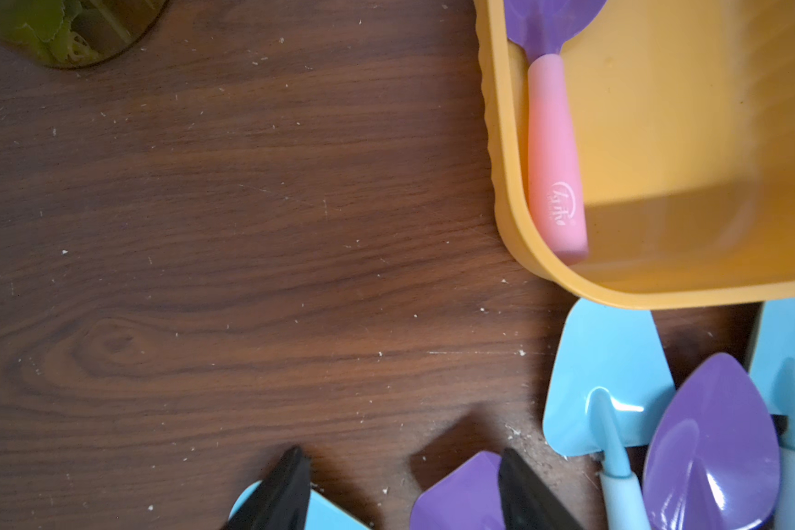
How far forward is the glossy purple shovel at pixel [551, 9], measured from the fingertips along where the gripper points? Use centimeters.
14.9 cm
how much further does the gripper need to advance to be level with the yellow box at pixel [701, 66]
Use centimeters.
14.3 cm
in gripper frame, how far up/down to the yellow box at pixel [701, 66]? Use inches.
up 4.1 in
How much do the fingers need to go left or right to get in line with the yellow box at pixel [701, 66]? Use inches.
right 6.8 in
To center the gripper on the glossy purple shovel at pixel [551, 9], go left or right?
right
